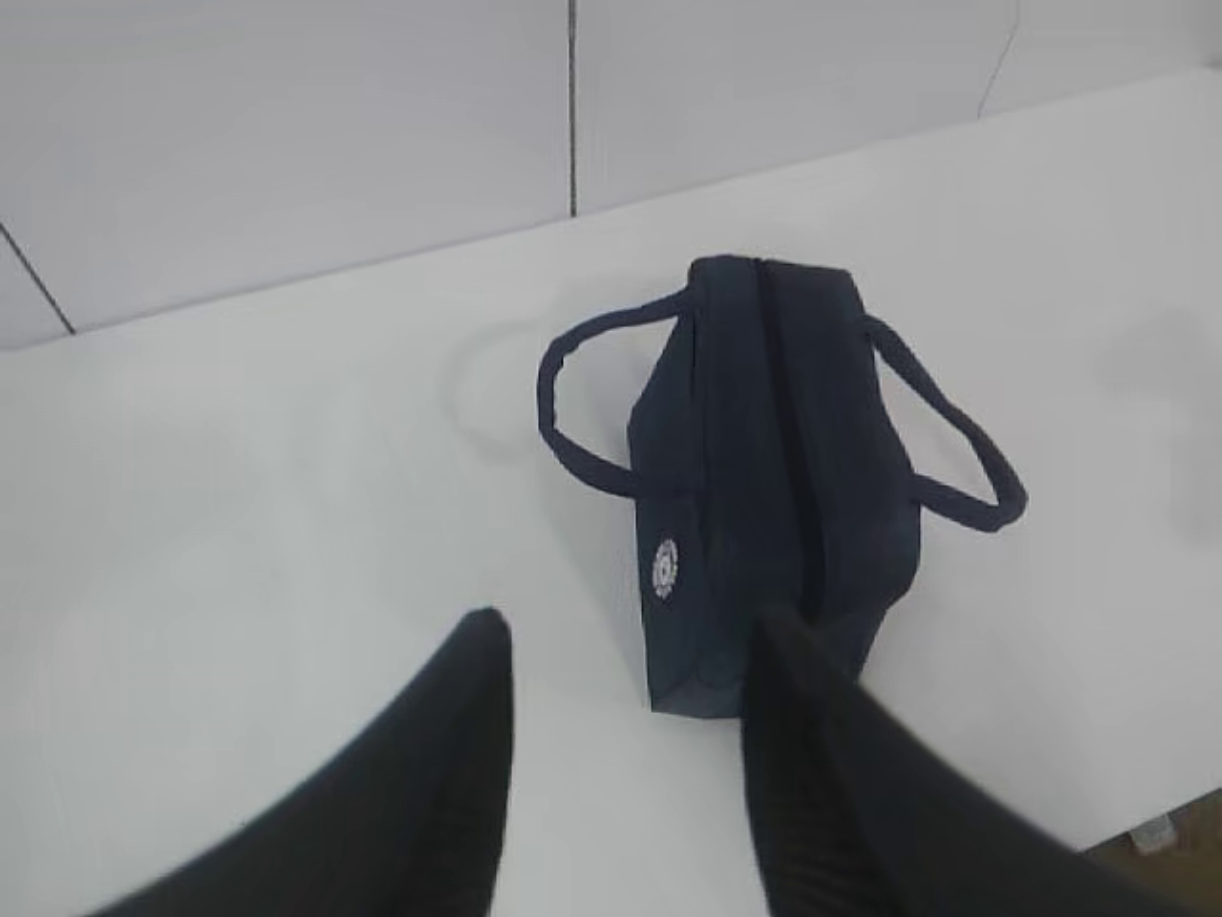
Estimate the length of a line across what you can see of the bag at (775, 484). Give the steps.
Physical size ~ 23.5 cm
Edge pixels: (671, 293), (868, 653)
Apparent size = sqrt((868 - 671)**2 + (653 - 293)**2) = 410 px
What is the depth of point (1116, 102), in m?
0.937
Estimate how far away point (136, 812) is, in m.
0.535
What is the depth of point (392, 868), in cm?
6.5
